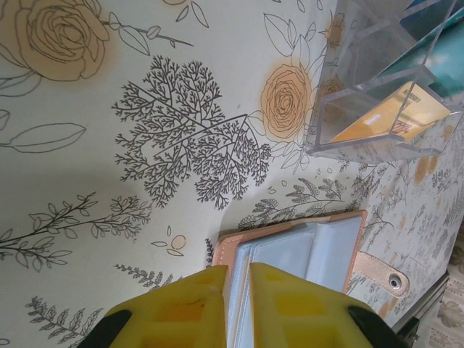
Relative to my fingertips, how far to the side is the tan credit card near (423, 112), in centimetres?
right: 11.7
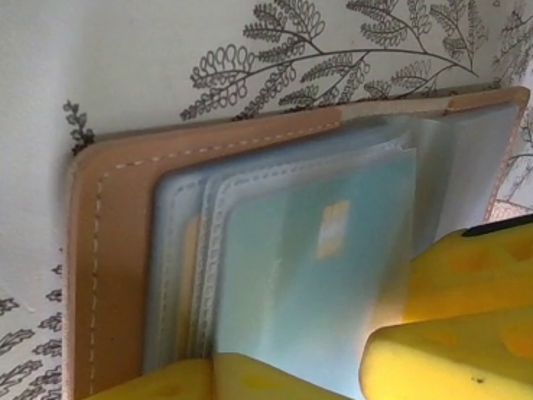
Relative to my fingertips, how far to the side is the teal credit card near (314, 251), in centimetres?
right: 1.9
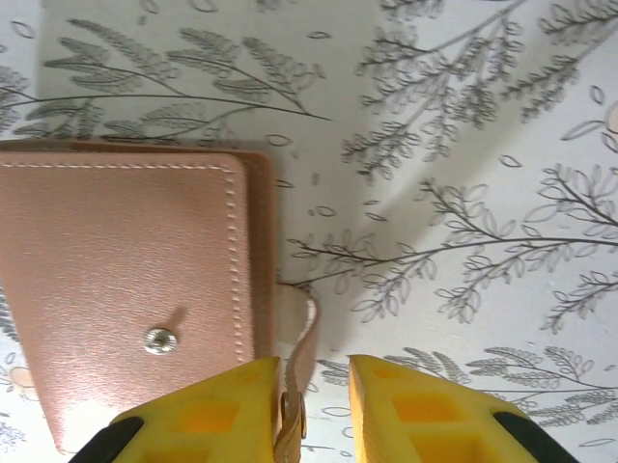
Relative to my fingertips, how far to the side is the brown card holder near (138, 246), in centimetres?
left: 4.5
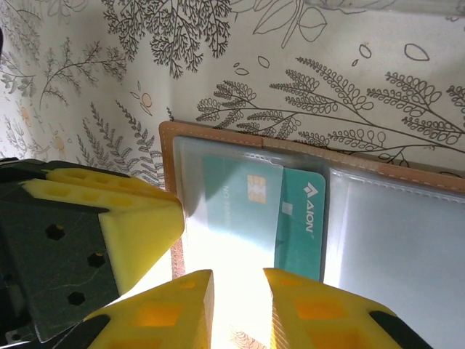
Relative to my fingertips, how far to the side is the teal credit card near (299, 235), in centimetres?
right: 2.3
